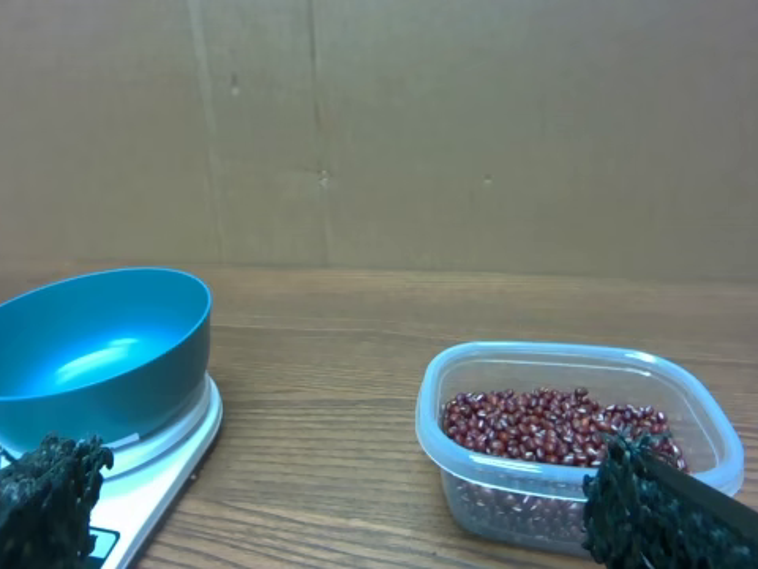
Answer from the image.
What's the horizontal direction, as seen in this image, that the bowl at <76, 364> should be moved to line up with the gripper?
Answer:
Right
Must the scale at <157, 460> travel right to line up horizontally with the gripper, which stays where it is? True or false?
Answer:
True
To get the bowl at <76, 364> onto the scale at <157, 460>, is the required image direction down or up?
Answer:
Down
